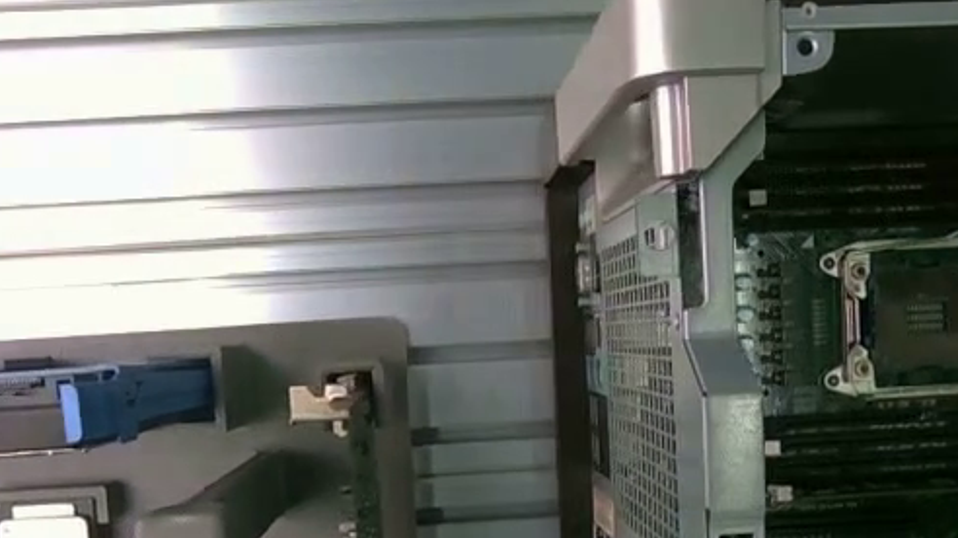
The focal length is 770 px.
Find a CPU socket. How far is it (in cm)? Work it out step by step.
Position in the image: (927, 305)
Edges: (919, 240), (924, 394)
Size in pixels = sqrt((924 - 919)^2 + (394 - 240)^2) = 154 px
Physical size ≈ 7.4 cm
Depth = focal length * physical size / size in pixels = 770 * 7.4 / 154 = 37.0 cm
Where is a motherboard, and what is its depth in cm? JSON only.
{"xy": [906, 268], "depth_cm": 36.2}
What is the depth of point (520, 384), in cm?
37.9
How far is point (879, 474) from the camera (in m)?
0.364
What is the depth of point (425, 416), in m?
0.378
